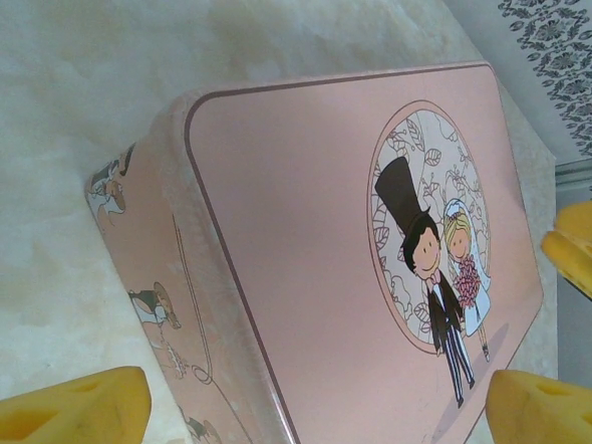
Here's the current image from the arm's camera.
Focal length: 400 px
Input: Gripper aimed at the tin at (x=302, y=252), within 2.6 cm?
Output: yes
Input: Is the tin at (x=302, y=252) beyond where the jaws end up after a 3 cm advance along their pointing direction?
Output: yes
